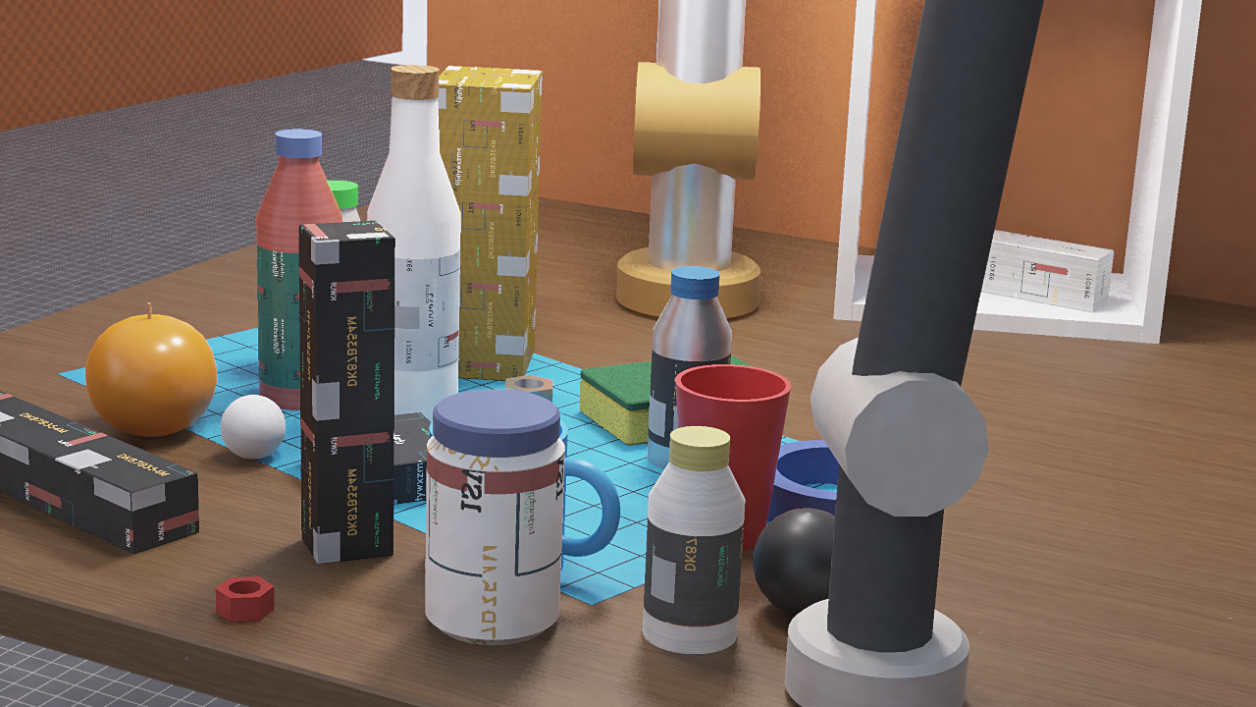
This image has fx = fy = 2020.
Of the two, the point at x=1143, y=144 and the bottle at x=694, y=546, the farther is the point at x=1143, y=144.
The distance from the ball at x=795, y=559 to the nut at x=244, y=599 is 28 centimetres.
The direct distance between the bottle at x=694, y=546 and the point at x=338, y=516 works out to 22 centimetres.
